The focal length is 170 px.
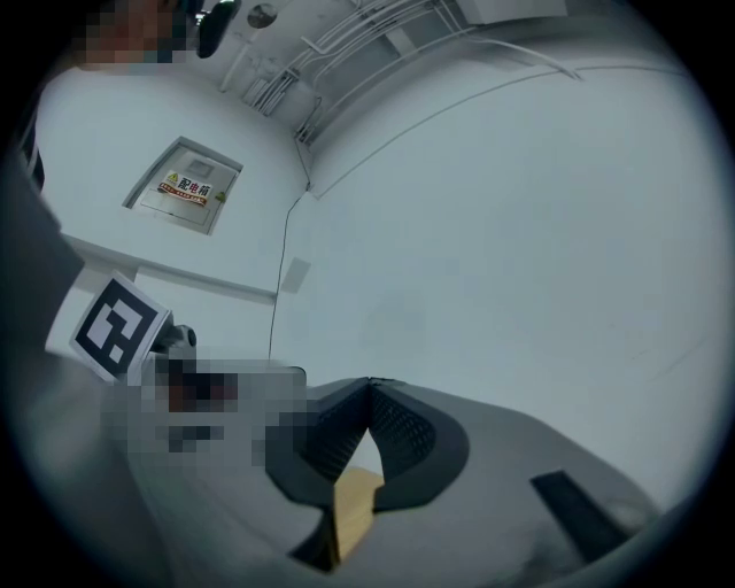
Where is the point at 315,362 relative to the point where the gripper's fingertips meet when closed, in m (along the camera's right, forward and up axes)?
(-0.217, 0.578, -0.251)

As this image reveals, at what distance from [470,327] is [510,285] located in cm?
13.6

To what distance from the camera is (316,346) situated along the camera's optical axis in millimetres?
701

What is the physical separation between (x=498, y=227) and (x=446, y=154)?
1.183 feet

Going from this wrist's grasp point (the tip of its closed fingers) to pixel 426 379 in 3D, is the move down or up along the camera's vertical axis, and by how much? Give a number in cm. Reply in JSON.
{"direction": "down", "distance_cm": 17.5}

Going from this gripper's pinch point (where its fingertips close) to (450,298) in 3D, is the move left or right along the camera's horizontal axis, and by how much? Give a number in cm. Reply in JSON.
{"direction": "right", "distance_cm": 21.7}

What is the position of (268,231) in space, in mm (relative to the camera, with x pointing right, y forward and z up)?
(-538, 828, 319)

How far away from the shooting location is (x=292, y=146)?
1121mm

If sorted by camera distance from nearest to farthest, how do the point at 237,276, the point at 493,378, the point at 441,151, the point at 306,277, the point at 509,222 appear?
1. the point at 493,378
2. the point at 509,222
3. the point at 441,151
4. the point at 237,276
5. the point at 306,277

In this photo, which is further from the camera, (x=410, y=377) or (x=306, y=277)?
(x=306, y=277)

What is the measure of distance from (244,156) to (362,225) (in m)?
0.96

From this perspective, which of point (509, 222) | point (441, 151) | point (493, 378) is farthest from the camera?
point (441, 151)

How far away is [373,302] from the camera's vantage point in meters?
0.56

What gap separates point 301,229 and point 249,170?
0.53 metres

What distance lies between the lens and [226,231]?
0.66 meters

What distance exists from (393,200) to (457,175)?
245mm

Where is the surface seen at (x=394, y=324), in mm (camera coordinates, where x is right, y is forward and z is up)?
(77, 500, -100)

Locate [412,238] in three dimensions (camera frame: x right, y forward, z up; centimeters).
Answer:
(14.0, 52.2, 16.5)

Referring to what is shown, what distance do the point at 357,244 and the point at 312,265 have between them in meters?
0.30

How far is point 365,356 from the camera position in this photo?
1.761 feet

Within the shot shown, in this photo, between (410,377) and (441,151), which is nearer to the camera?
(410,377)

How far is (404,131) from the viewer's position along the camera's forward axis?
2.124 feet

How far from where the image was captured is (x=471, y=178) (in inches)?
16.85

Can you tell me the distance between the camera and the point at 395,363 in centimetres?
46.8

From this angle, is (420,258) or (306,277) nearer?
(420,258)

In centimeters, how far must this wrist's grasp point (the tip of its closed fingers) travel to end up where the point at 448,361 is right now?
36.2

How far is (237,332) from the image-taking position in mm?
653
